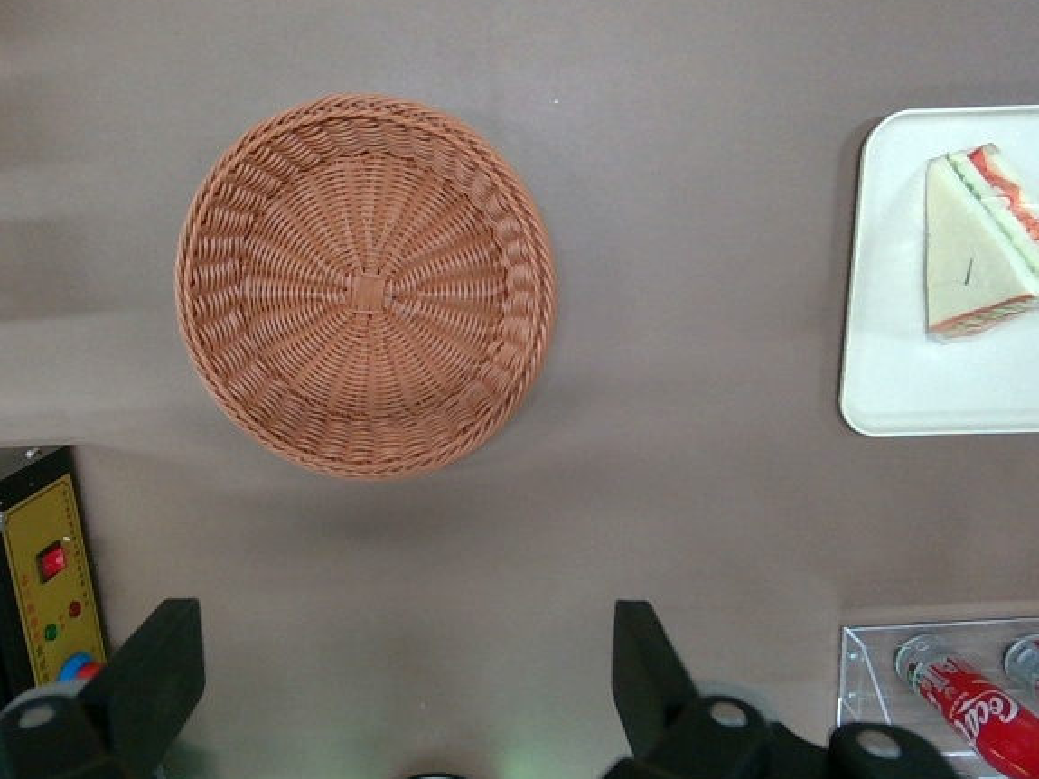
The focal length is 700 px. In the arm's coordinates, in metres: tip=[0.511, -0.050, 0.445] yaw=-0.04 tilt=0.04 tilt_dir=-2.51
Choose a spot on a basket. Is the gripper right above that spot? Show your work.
Basket: at (365, 286)
Spot straight below the gripper: (465, 351)
Error right in the picture ≈ -0.081 m
Error up in the picture ≈ 0.054 m
Picture right, in the arm's axes = (cos(yaw), sin(yaw)) = (cos(-0.04), sin(-0.04)) = (0.999, -0.040)
Picture up, in the arm's axes = (-sin(yaw), cos(yaw)) = (0.040, 0.999)
Move = error right · picture right + error up · picture up = -0.081 · (0.999, -0.040) + 0.054 · (0.040, 0.999) = (-0.079, 0.057) m
Goal = tip + move = (0.511, -0.050) + (-0.079, 0.057) = (0.432, 0.007) m
Length of the move = √((-0.079)² + 0.057²) = 0.097 m
Lined up (within 0.02 m)? 0.097 ≥ 0.02, so no
